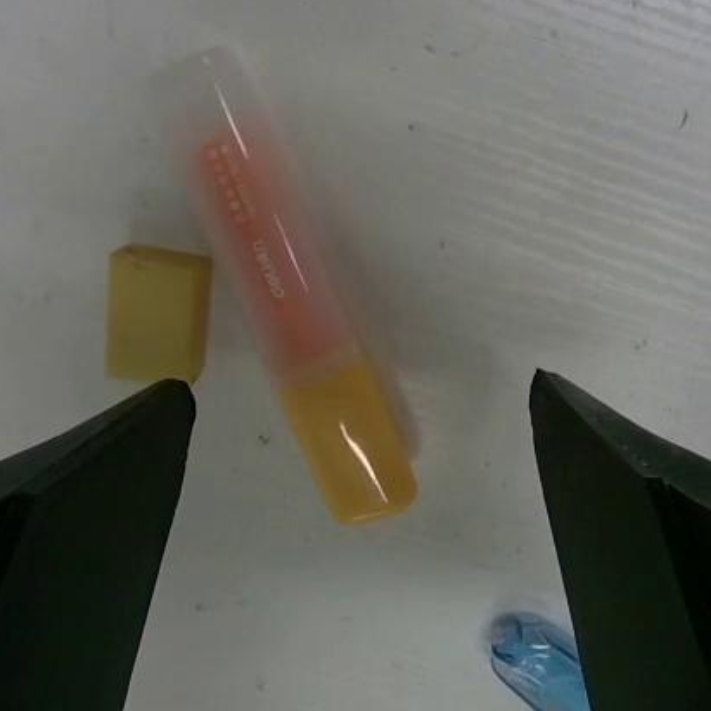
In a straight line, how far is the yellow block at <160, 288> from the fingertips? 55 millimetres.
